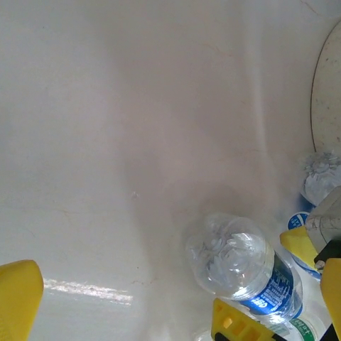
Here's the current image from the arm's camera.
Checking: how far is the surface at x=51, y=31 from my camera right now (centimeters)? That's 15.8 cm.
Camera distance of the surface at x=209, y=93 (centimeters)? The camera is 22.7 cm from the surface at x=209, y=93.
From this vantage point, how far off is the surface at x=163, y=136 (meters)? It's about 0.209 m away.
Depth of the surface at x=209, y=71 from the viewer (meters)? Maybe 0.224 m.
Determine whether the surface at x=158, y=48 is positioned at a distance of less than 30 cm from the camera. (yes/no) Yes.
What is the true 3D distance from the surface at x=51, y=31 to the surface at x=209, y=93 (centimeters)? Roughly 12.1 cm in a straight line.
